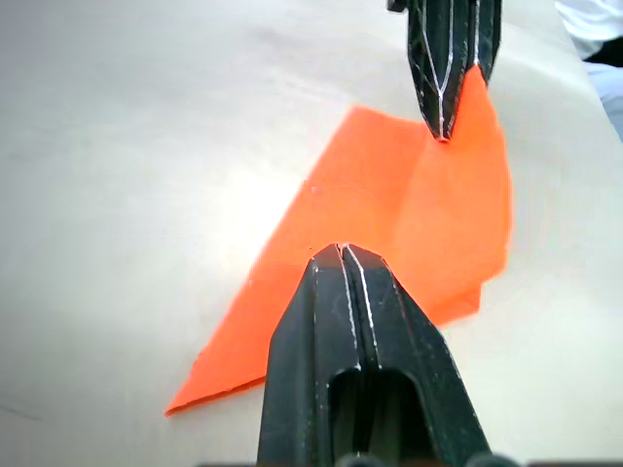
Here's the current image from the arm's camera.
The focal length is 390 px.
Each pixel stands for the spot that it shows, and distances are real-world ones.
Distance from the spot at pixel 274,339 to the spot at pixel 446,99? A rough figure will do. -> 122 millimeters.
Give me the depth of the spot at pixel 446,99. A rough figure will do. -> 149 millimeters.
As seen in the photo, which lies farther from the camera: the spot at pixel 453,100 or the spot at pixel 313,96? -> The spot at pixel 313,96.
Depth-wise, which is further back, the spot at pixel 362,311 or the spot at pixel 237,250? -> The spot at pixel 237,250.
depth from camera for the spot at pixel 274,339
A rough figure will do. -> 69 millimeters.
